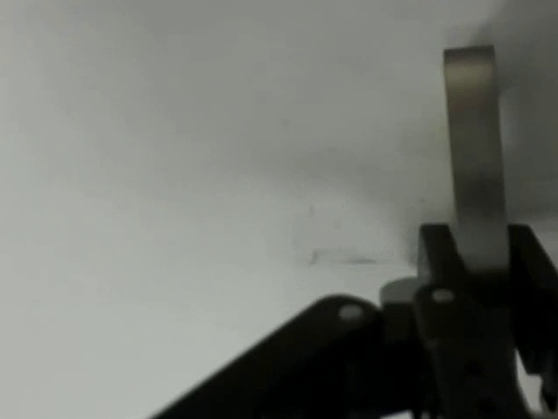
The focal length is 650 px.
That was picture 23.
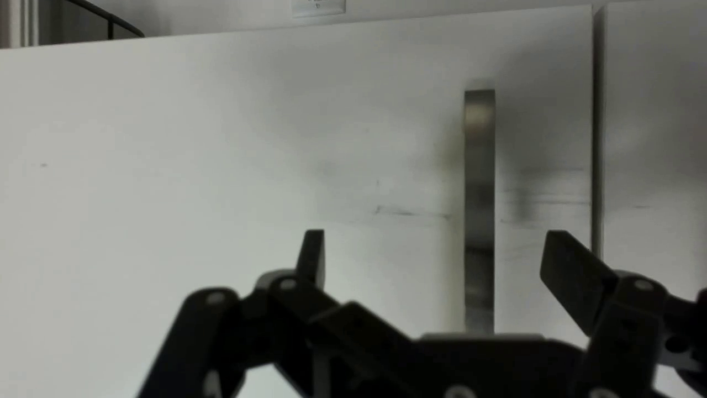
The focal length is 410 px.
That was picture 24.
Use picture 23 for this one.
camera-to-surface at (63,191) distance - 21.8 cm.
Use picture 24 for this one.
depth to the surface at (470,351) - 9.2 cm.
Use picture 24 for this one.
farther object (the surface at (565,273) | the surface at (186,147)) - The surface at (186,147).
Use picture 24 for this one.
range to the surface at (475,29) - 19.6 cm.
